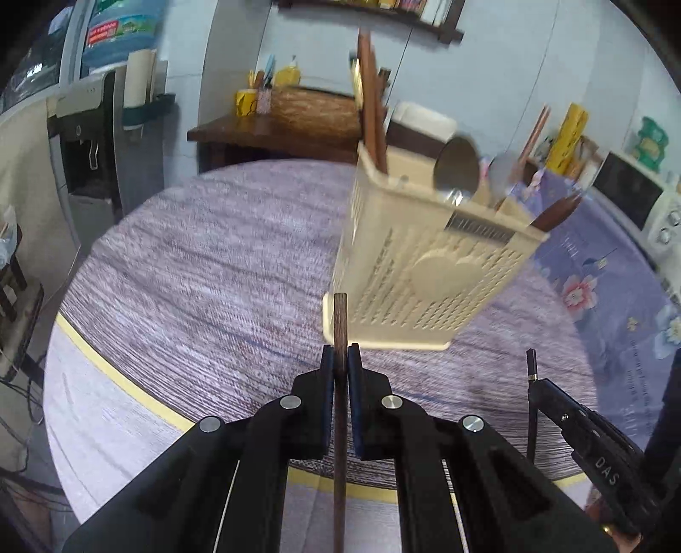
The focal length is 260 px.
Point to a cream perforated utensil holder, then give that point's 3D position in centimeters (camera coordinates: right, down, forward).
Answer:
(419, 272), at (5.1, -0.8, 16.5)

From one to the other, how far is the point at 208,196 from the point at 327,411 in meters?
0.374

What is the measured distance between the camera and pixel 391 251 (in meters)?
0.151

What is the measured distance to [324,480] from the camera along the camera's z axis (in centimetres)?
14.5

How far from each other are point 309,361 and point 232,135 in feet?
2.303

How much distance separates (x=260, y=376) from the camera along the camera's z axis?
0.623 ft

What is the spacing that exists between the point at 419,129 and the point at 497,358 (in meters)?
0.551

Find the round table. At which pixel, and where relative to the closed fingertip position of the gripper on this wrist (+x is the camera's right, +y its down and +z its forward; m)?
(204,272), offset (-0.141, -0.048, 0.115)

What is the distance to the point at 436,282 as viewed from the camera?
0.173m

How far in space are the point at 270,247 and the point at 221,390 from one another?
6.87 inches

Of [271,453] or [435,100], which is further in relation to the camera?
[435,100]

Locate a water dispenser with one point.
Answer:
(98, 141)

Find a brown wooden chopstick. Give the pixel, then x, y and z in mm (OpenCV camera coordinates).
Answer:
[339, 323], at (-1, 20, 136)

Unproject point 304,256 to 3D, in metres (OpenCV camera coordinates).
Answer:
(-0.042, -0.033, 0.299)

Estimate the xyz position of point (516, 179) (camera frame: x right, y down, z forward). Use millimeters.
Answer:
(149, -90, 173)

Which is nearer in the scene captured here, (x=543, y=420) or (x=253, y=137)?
(x=543, y=420)

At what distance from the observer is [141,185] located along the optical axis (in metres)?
0.649

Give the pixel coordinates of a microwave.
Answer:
[639, 200]

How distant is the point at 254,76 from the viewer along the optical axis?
774 mm

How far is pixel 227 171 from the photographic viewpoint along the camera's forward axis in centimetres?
41.2

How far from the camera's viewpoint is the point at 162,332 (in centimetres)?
18.8

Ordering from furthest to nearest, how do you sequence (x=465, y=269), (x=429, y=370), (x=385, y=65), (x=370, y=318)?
1. (x=385, y=65)
2. (x=429, y=370)
3. (x=370, y=318)
4. (x=465, y=269)

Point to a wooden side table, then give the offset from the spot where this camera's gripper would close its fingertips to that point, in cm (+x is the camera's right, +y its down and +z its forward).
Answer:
(273,128), offset (-21.2, -52.5, 55.8)
